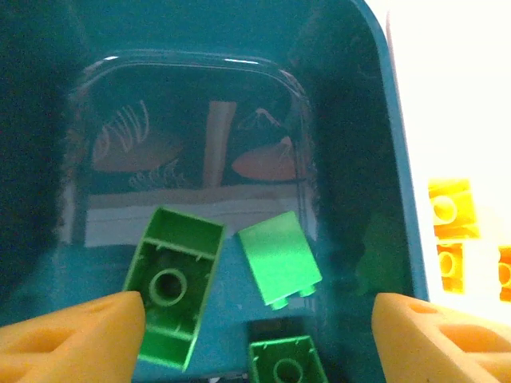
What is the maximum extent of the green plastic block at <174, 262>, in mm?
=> 61 mm
